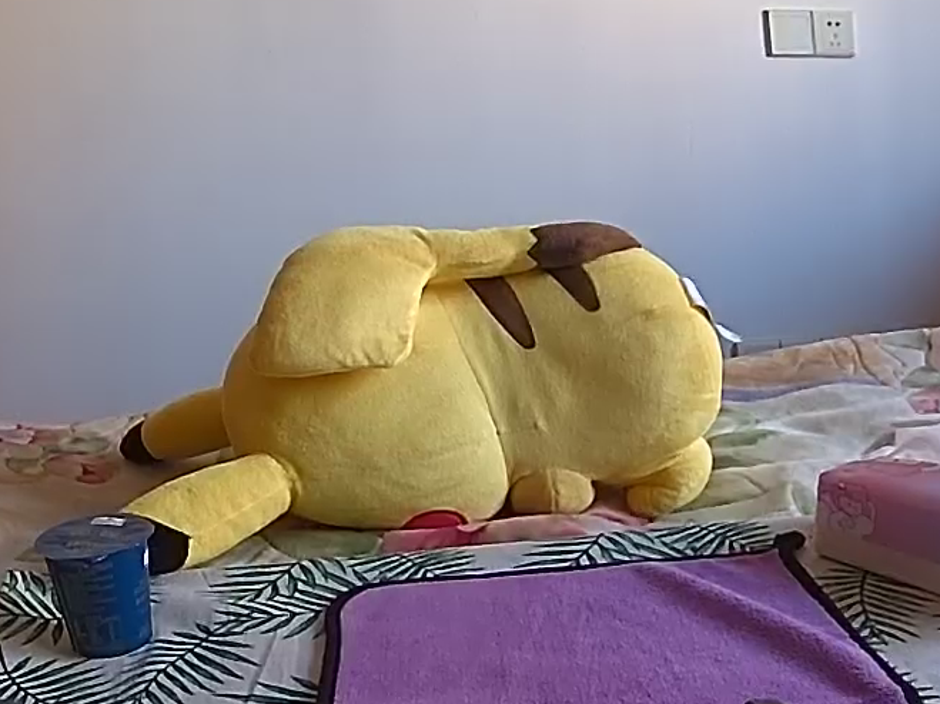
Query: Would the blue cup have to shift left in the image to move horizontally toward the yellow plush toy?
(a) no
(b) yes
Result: (a) no
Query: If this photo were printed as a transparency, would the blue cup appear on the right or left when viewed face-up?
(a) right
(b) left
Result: (b) left
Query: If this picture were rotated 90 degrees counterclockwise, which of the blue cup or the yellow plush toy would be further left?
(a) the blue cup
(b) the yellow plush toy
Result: (b) the yellow plush toy
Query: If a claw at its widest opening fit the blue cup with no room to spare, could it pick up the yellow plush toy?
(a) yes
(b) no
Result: (b) no
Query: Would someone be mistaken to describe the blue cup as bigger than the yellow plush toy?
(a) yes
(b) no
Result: (a) yes
